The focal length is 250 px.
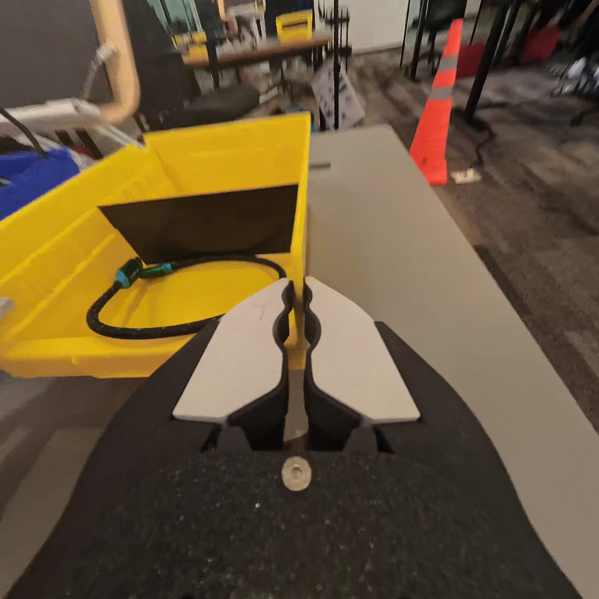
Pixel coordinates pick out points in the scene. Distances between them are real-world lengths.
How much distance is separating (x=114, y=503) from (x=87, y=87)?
492 millimetres

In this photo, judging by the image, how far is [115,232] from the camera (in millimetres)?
252

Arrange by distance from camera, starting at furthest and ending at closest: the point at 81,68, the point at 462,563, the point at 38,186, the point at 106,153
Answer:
the point at 106,153 > the point at 81,68 > the point at 38,186 > the point at 462,563

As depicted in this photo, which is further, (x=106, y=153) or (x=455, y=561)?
(x=106, y=153)

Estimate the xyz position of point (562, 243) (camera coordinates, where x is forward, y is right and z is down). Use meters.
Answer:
(1.145, 1.199, -0.255)

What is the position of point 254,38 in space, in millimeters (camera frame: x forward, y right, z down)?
(1700, -307, -1766)

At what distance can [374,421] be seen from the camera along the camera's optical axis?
0.062 m

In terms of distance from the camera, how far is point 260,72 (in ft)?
13.848

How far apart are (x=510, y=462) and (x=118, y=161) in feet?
1.377

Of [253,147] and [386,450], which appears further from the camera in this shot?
[253,147]

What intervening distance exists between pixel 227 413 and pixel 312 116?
264.6 centimetres

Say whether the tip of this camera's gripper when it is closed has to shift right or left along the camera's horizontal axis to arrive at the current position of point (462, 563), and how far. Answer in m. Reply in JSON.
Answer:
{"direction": "right", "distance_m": 0.026}

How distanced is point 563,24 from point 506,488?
553.6 centimetres

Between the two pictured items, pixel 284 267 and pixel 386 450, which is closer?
pixel 386 450

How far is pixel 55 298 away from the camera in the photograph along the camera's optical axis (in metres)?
0.193

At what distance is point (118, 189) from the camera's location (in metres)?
0.266

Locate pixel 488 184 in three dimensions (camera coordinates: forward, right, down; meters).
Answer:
(1.528, 1.151, -0.699)

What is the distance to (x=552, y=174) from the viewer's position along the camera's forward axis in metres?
1.520

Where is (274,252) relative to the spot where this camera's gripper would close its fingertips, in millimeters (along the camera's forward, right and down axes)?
(124, -26, -40)

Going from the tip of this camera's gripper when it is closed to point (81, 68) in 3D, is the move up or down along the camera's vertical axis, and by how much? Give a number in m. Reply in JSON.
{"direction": "up", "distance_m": 0.295}

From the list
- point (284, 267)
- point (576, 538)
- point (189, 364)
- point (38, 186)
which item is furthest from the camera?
point (38, 186)

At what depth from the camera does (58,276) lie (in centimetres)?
19.9

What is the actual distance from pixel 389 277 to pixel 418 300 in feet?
0.122

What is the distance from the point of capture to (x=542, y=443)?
0.150 metres

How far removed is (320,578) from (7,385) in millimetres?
321

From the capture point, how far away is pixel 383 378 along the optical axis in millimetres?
73

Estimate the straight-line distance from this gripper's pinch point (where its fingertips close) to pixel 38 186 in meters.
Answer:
0.354
